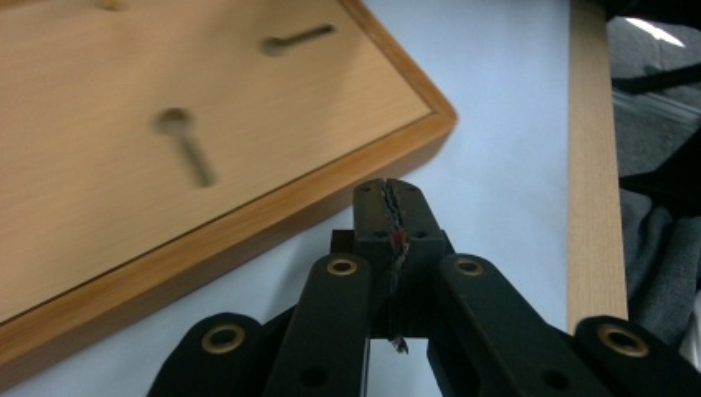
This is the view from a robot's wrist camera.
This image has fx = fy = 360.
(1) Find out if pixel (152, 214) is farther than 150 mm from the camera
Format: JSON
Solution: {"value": false}
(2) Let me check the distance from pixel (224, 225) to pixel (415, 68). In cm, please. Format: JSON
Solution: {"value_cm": 8.9}
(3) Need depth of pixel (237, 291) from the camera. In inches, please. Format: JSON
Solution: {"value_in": 4.4}
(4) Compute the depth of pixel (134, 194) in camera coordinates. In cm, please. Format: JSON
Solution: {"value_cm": 10.0}
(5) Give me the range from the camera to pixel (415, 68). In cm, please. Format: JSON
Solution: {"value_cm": 13.4}
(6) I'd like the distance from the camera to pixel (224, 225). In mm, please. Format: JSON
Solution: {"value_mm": 100}
